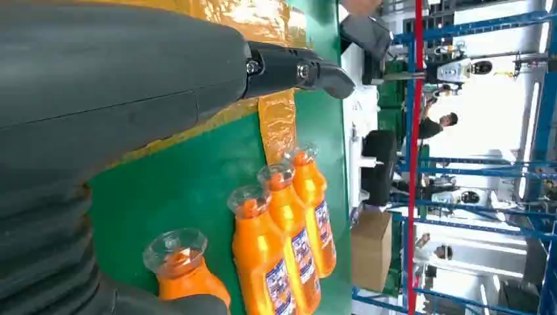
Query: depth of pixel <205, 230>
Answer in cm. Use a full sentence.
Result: In camera coordinates, pixel <205, 230> has a depth of 37.2cm.
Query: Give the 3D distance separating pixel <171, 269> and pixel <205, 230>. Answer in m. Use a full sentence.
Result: The Euclidean distance from pixel <171, 269> to pixel <205, 230> measures 0.090m.
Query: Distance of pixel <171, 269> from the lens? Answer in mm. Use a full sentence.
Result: Looking through the camera, pixel <171, 269> is about 284mm away.
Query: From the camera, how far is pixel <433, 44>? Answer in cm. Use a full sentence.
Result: The camera sees pixel <433, 44> at a depth of 338.8cm.
